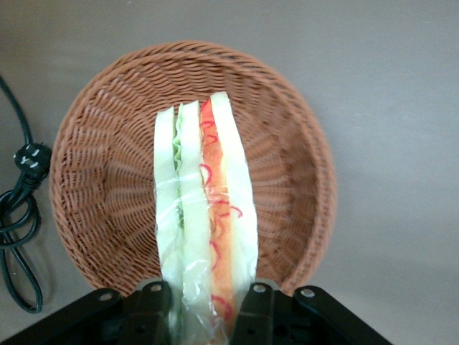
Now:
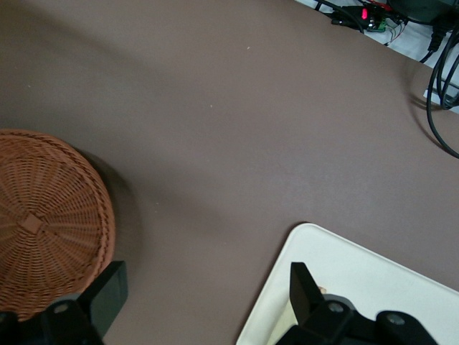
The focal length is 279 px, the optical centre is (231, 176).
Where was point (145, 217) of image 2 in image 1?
[345, 140]
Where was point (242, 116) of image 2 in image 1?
out of view
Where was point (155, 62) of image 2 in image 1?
out of view
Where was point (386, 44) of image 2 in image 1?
out of view
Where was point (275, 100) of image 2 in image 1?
out of view
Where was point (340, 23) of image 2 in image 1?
out of view
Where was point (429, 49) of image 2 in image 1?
out of view
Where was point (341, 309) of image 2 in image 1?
on the gripper
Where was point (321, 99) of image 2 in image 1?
out of view
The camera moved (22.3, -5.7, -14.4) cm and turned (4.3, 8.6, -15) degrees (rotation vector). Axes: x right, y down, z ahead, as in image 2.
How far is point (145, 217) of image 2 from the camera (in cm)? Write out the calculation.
Match in image 1: (345, 140)
Lens distortion: small
With the camera's turn undone = (345, 140) rotated by (-4.3, -8.6, 15) degrees = (301, 186)
Parallax in x = 301 - 145 = 156 px
Pixels from centre = 301 - 231 = 70 px
Depth = (focal length * move right - pixels from centre * move ahead) / parallax = (279 * 22.3 - 70 * (-14.4)) / 156 = (6221.7 - (-1008)) / 156 = 7229.7 / 156 = 46.3 cm
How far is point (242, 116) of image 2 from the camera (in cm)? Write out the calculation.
Match in image 1: out of view, so can't triangulate
Depth by eye ≈ 45.9 cm
